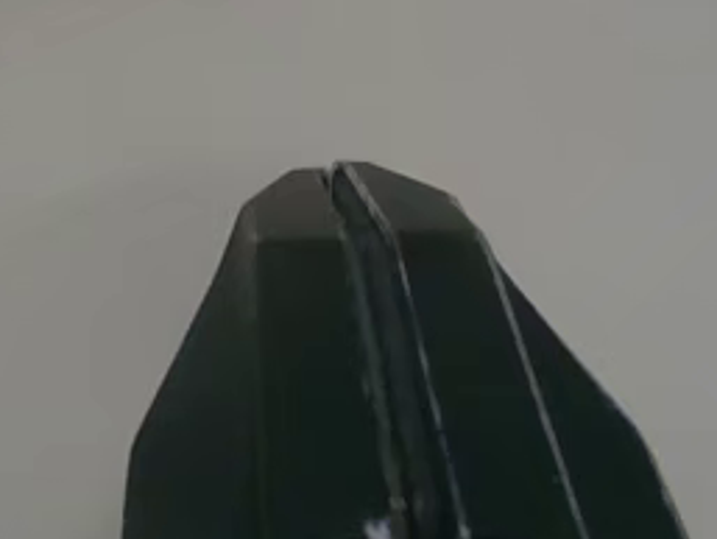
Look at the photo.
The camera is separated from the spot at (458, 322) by 7.0 centimeters.
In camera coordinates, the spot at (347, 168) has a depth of 9.0 centimeters.
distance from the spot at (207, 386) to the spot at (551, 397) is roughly 2.1 centimeters
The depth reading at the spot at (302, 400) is 6.4 centimeters.
